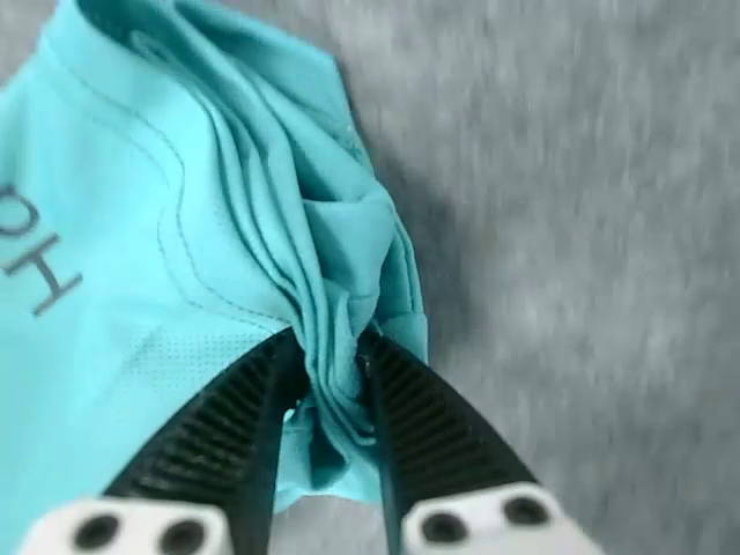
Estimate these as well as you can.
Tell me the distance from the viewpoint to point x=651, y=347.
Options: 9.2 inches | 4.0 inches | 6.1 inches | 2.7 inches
6.1 inches

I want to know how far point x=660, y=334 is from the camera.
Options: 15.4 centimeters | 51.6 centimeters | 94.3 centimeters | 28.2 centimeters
15.4 centimeters

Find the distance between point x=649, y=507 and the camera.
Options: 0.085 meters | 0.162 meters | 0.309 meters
0.162 meters

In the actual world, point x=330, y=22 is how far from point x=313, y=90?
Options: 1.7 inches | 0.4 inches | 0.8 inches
0.8 inches

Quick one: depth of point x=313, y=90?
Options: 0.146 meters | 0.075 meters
0.146 meters

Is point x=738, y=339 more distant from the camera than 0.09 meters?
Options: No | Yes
Yes

